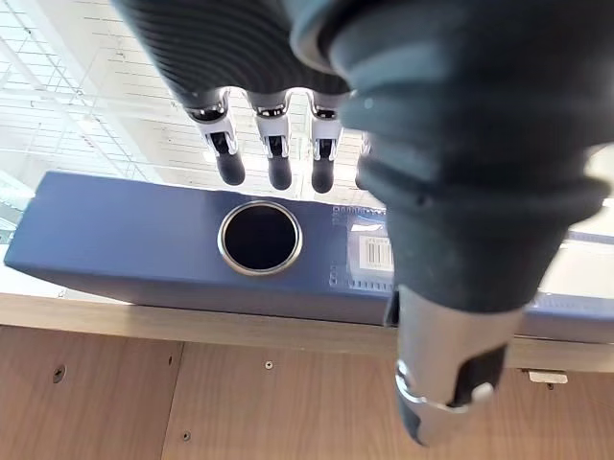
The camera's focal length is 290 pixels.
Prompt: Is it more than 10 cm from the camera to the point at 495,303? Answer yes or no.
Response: No.

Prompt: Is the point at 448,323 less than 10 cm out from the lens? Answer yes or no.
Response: Yes.

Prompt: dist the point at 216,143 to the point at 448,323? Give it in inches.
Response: Roughly 4.2 in in a straight line.

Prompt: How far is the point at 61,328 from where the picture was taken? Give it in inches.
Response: Depth: 6.2 in.

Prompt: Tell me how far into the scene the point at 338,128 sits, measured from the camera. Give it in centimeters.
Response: Approximately 14.5 cm.

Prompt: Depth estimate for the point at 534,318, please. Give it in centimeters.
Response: I'd say 15.2 cm.

